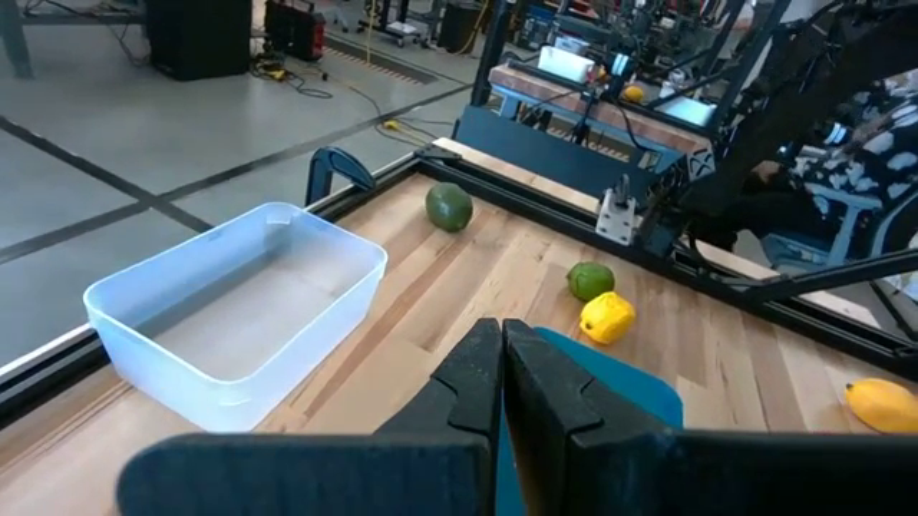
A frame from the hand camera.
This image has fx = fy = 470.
[INFO] the yellow fruit near column 607, row 316 span across: 2.2 inches
[INFO] point-to-point distance the green lime near column 591, row 278–the yellow fruit near column 607, row 316: 2.9 inches
